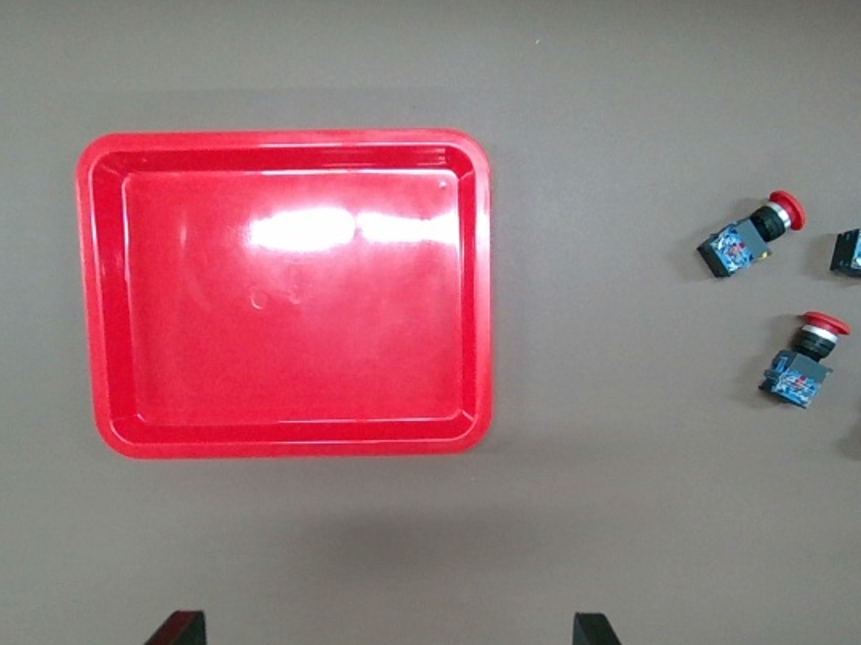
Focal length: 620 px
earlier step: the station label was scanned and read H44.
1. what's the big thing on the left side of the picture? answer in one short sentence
it's a shallow red tray with rounded corners.
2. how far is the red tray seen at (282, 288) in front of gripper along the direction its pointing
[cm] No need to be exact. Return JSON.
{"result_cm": 38}
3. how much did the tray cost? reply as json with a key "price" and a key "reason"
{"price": null, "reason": "can't tell the price from a photo"}
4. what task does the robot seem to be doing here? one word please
sorting
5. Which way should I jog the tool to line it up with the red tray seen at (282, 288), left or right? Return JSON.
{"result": "left"}
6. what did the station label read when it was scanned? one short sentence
the station label read H44.
